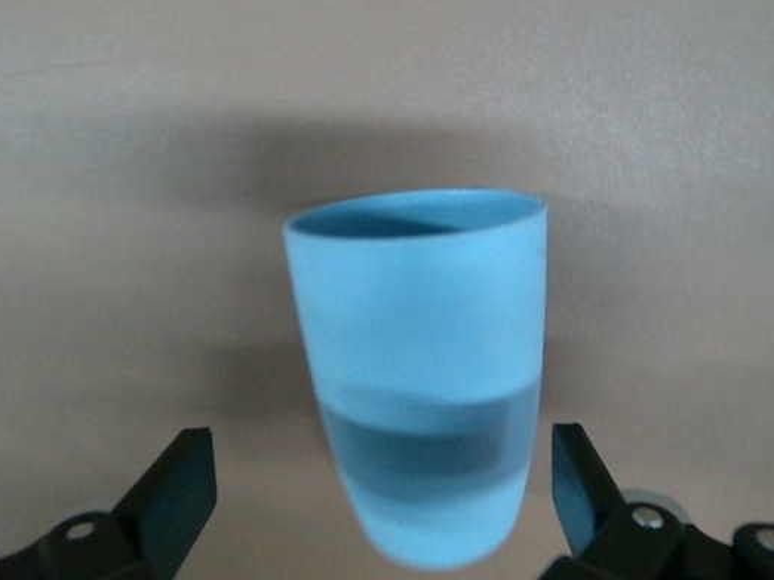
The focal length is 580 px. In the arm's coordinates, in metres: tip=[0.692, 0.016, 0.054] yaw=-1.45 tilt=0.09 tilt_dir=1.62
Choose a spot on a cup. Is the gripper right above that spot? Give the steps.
Cup: at (421, 359)
Where the gripper would land: (384, 435)
Gap right in the image ≈ 0.012 m
Gap up in the image ≈ 0.027 m
Image right, in the arm's axes = (cos(yaw), sin(yaw)) = (cos(-1.45), sin(-1.45)) = (0.121, -0.993)
Image up, in the arm's axes = (-sin(yaw), cos(yaw)) = (0.993, 0.121)
Move = gap right × image right + gap up × image up = 0.012 × (0.121, -0.993) + 0.027 × (0.993, 0.121) = (0.028, -0.009) m
New position = tip + move = (0.692, 0.016) + (0.028, -0.009) = (0.720, 0.007) m
Length of the move = √(0.028² + (-0.009)²) = 0.029 m
Lined up (within 0.02 m)? 0.029 ≥ 0.02, so no
